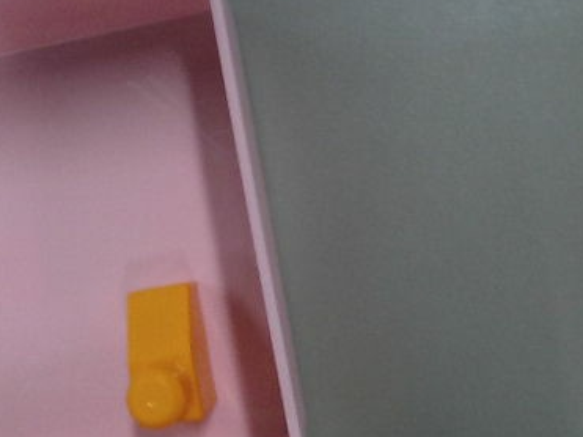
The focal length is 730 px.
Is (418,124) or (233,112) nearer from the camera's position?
(233,112)

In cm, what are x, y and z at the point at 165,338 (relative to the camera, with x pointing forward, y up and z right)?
(34.1, -5.7, -5.9)

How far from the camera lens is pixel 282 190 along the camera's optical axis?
37.2 cm

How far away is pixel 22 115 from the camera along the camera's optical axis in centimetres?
38.7

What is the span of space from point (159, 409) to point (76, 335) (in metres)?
0.087

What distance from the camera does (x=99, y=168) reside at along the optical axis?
38.1 centimetres

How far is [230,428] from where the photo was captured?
0.369 meters

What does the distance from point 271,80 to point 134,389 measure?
0.548ft

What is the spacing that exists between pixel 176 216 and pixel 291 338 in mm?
86

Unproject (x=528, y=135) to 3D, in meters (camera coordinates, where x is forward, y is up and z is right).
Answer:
(0.360, 0.041, 0.117)

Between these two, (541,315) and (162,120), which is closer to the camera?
(541,315)

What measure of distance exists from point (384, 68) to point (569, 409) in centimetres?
19.2

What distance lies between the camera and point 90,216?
381 millimetres

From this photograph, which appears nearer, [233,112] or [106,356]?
[233,112]

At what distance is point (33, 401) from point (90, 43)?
0.191 metres

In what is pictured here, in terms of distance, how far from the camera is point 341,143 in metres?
0.370

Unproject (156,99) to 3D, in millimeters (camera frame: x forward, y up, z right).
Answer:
(380, 61, -70)

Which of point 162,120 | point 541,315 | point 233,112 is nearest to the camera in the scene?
point 233,112

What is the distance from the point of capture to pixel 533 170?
0.359 meters

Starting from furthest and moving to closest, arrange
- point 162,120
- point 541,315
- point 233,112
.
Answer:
point 162,120, point 541,315, point 233,112

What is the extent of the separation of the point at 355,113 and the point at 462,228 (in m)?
0.079

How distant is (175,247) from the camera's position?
375mm

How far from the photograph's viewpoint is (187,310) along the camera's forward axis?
0.347 m
